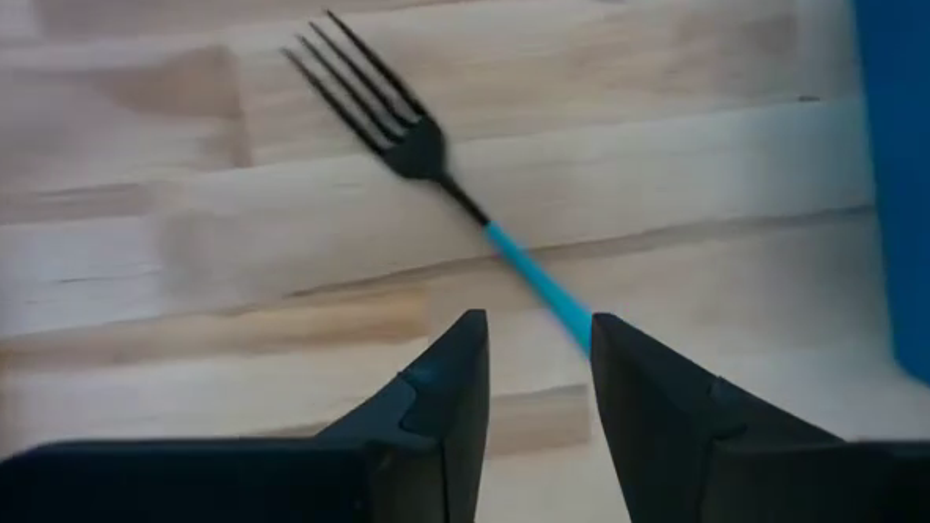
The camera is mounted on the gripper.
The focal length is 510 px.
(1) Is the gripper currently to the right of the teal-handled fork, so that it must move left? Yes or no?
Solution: yes
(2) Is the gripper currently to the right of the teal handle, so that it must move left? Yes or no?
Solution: no
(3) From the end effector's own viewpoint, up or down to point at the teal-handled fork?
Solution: up
